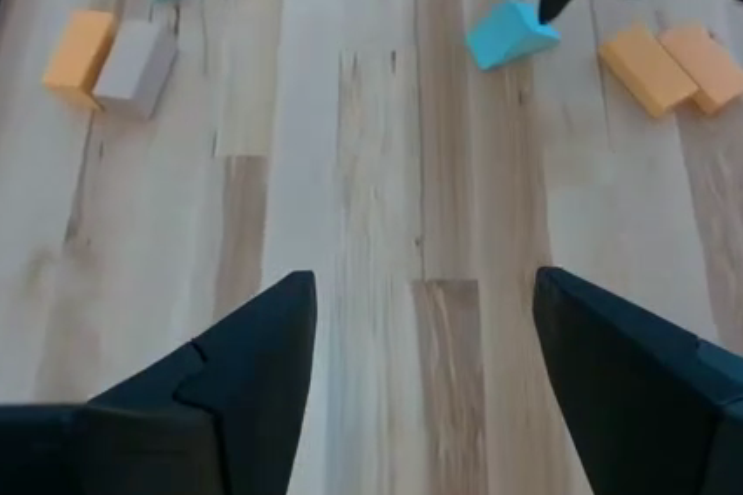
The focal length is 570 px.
(1) Which way, left or right in the image, would the orange block at (635, 58) be shoved if the light blue block at (511, 33) were pushed straight into it?
Solution: Right.
(2) Does nudging the orange block at (635, 58) on its right side, as the camera sees it, move it closer or farther, relative to the light blue block at (511, 33)?
Solution: Closer.
